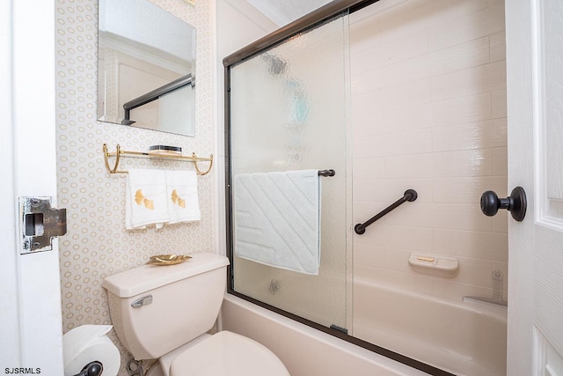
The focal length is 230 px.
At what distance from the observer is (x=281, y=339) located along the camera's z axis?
1115 millimetres

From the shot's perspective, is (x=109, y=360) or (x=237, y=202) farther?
(x=237, y=202)

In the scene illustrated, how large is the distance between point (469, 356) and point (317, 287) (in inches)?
36.9

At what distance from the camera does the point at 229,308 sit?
1356 millimetres

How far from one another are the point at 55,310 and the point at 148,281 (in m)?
0.59

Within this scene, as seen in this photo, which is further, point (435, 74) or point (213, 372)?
point (435, 74)

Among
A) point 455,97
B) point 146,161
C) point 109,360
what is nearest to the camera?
point 109,360

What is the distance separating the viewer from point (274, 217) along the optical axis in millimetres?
1202

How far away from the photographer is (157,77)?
117cm

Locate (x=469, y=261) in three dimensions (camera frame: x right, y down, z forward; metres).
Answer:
(1.06, 0.42, 1.32)

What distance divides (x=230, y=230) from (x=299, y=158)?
2.10 ft

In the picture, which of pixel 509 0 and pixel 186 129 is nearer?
pixel 509 0

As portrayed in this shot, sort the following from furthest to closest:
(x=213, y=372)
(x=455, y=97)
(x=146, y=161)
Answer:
(x=455, y=97)
(x=146, y=161)
(x=213, y=372)

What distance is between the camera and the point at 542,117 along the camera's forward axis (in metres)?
0.39

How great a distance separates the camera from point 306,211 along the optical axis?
108 centimetres

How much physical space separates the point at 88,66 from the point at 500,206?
1.41 metres

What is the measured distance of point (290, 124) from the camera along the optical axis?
3.92 feet

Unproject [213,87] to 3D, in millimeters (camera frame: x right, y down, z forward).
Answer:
(-412, -607, 1420)

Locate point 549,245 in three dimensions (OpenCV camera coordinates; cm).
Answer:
(41, 9, 36)

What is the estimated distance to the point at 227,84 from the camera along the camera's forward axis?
145cm

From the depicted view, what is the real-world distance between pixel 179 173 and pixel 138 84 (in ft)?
1.48

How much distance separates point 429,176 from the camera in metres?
1.44

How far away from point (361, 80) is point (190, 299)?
5.70 ft
